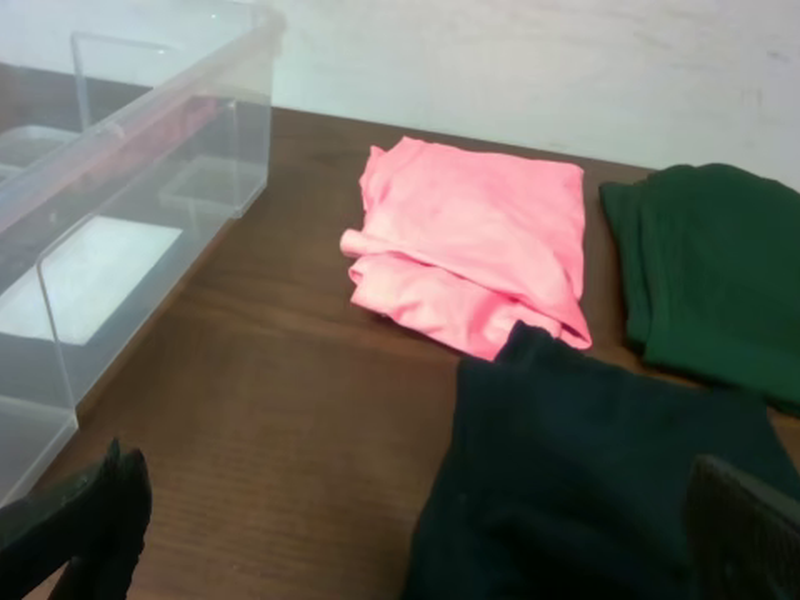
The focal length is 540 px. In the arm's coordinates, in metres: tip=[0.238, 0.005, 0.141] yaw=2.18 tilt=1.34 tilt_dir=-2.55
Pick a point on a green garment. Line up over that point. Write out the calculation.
Green garment: pixel (744, 309)
Where the gripper would land: below the image
Gap right in the image ≈ 0.215 m
Gap up in the image ≈ 0.211 m
Image right, in the arm's axes = (cos(yaw), sin(yaw)) = (cos(2.18), sin(2.18)) = (-0.572, 0.820)
Image up, in the arm's axes = (-sin(yaw), cos(yaw)) = (-0.820, -0.572)
Move = gap right × image right + gap up × image up = 0.215 × (-0.572, 0.820) + 0.211 × (-0.820, -0.572) = (-0.296, 0.056) m
New position = tip + move = (0.238, 0.005) + (-0.296, 0.056) = (-0.058, 0.061) m
Length of the move = √((-0.296)² + 0.056²) = 0.301 m
Lined up before moving (within 0.02 m)? 0.301 ≥ 0.02, so no
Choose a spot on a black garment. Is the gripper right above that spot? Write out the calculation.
Black garment: pixel (547, 524)
Where the gripper would land: below the image
Gap right in the image ≈ 0.062 m
Gap up in the image ≈ 0.065 m
Image right, in the arm's axes = (cos(yaw), sin(yaw)) = (cos(2.18), sin(2.18)) = (-0.572, 0.820)
Image up, in the arm's axes = (-sin(yaw), cos(yaw)) = (-0.820, -0.572)
Move = gap right × image right + gap up × image up = 0.062 × (-0.572, 0.820) + 0.065 × (-0.820, -0.572) = (-0.089, 0.014) m
New position = tip + move = (0.238, 0.005) + (-0.089, 0.014) = (0.149, 0.019) m
Length of the move = √((-0.089)² + 0.014²) = 0.090 m
Lined up (within 0.02 m)? 0.090 ≥ 0.02, so no
